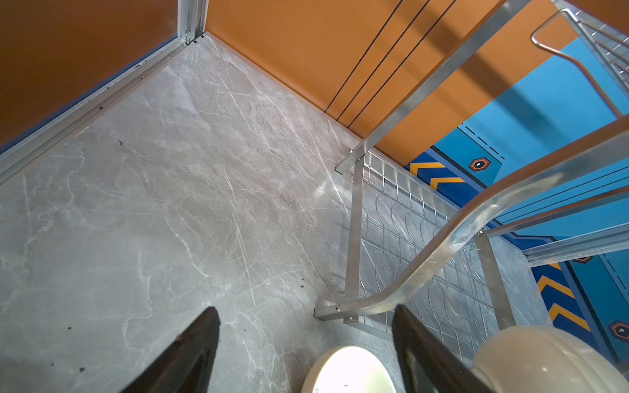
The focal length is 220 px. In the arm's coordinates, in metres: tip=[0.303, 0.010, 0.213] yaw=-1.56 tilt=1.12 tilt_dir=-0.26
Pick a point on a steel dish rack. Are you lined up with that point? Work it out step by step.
Steel dish rack: at (476, 221)
Where the gripper would land if it went straight down: (219, 336)
Gap right in the picture ~ 0.135 m
Gap up in the picture ~ 0.066 m
Picture right, in the arm's axes = (cos(yaw), sin(yaw)) = (cos(-1.56), sin(-1.56)) = (0.011, -1.000)
Picture up, in the arm's axes = (-sin(yaw), cos(yaw)) = (1.000, 0.011)
Move = gap right * picture right + gap up * picture up = 0.135 * (0.011, -1.000) + 0.066 * (1.000, 0.011) = (0.067, -0.134) m
Goal = tip + move = (0.303, 0.010) + (0.067, -0.134) = (0.370, -0.124) m
Distance to move = sqrt(0.067**2 + (-0.134)**2) = 0.150 m
Lined up (within 0.02 m)? 0.150 >= 0.02, so no
